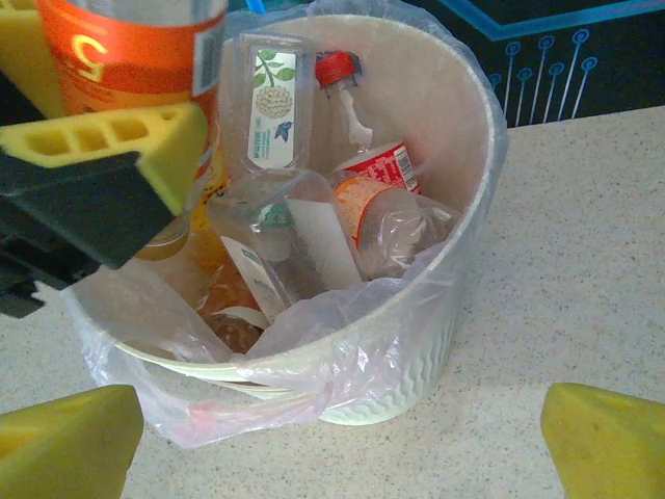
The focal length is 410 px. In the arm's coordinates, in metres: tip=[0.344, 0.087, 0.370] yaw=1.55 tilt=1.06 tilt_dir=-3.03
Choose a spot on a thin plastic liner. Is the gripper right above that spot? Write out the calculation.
Thin plastic liner: at (126, 306)
Spot straight below the gripper: (427, 492)
Offset right in the image ≈ -0.133 m
Offset up in the image ≈ 0.073 m
Image right, in the arm's axes = (cos(yaw), sin(yaw)) = (cos(1.55), sin(1.55)) = (0.021, 1.000)
Image up, in the arm's axes = (-sin(yaw), cos(yaw)) = (-1.000, 0.021)
Move = offset right * image right + offset up * image up = -0.133 * (0.021, 1.000) + 0.073 * (-1.000, 0.021) = (-0.076, -0.131) m
Goal = tip + move = (0.344, 0.087) + (-0.076, -0.131) = (0.268, -0.044) m
Length of the move = sqrt((-0.076)^2 + (-0.131)^2) = 0.151 m
Lined up (within 0.02 m)? 0.151 >= 0.02, so no
